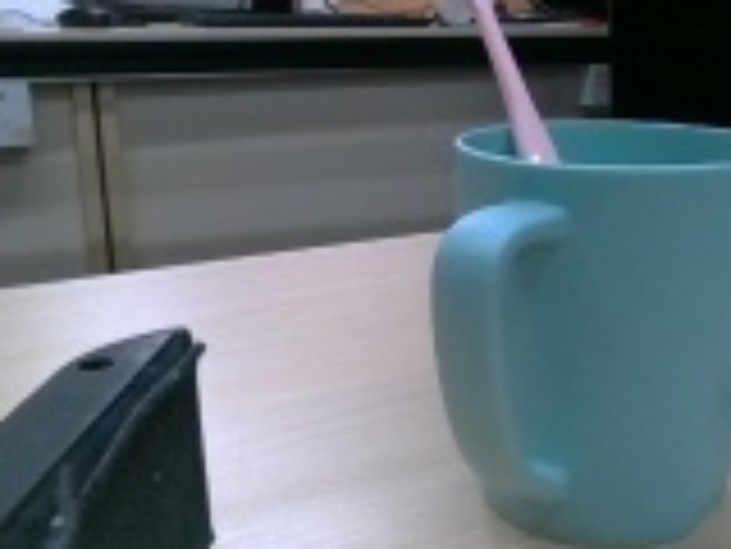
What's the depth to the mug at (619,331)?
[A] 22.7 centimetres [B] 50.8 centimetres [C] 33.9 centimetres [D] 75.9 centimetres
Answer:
A
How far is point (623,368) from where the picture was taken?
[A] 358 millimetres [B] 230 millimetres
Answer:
B
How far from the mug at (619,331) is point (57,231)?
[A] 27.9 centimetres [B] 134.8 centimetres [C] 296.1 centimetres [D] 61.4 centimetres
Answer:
B
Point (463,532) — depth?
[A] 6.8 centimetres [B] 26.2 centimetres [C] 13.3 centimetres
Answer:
B
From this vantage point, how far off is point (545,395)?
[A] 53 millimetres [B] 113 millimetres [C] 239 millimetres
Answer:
C
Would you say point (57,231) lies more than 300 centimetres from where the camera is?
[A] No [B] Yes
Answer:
A
